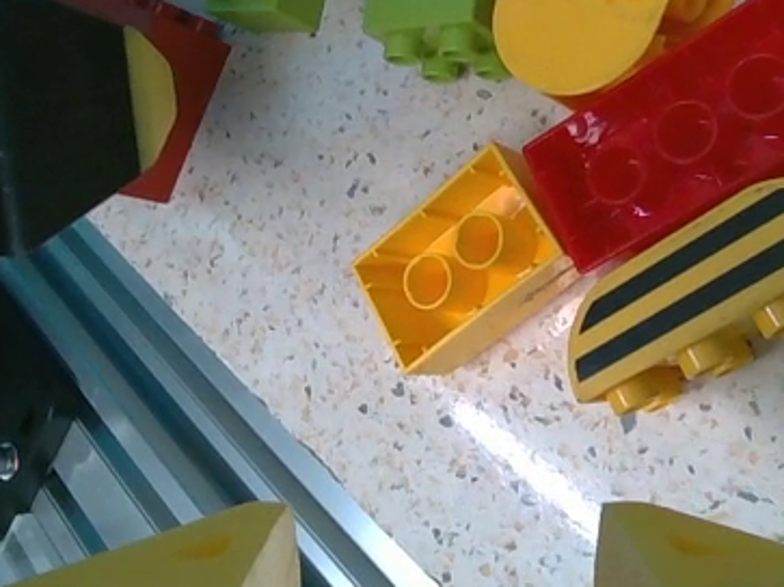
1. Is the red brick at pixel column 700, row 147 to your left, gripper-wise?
No.
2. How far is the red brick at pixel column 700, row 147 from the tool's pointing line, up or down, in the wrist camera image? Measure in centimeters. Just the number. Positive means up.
1.4
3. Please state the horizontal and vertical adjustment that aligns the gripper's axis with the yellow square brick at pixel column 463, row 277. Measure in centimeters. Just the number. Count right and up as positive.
[0.5, -2.1]
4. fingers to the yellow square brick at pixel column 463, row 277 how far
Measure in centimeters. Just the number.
10.0
